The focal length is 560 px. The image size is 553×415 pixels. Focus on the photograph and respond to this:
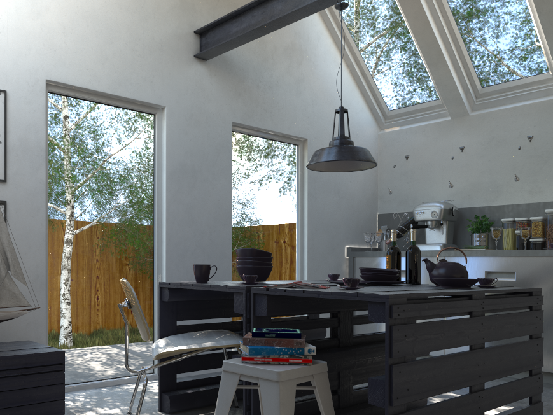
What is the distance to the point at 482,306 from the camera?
2757 mm

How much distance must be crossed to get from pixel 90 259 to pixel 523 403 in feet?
10.2

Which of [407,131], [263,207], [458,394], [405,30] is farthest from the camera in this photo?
[407,131]

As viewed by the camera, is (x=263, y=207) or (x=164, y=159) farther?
(x=263, y=207)

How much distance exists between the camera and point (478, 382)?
106 inches

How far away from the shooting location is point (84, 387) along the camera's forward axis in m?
3.70

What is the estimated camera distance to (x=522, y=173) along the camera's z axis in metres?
5.38

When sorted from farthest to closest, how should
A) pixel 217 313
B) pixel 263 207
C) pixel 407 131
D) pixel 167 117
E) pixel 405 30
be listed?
pixel 407 131 > pixel 405 30 > pixel 263 207 > pixel 167 117 > pixel 217 313

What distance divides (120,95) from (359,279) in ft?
7.80

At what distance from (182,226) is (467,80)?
3.10 m

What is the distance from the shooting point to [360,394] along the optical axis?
10.9ft

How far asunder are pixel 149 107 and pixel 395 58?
9.04 ft

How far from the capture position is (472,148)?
571cm

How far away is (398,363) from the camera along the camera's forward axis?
2231 mm

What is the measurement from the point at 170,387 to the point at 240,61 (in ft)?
9.63

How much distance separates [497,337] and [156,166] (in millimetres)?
2666

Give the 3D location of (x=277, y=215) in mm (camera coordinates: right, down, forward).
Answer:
(8, 77, 5300)

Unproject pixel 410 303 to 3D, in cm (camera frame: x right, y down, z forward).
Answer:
(54, 40, 236)

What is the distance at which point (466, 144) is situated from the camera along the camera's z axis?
5749 millimetres

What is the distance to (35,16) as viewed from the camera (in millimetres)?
3639

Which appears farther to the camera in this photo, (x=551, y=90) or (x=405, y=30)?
(x=405, y=30)

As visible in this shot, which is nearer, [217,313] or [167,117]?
[217,313]

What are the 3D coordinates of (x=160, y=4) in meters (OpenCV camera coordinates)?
(-0.88, -1.56, 4.40)
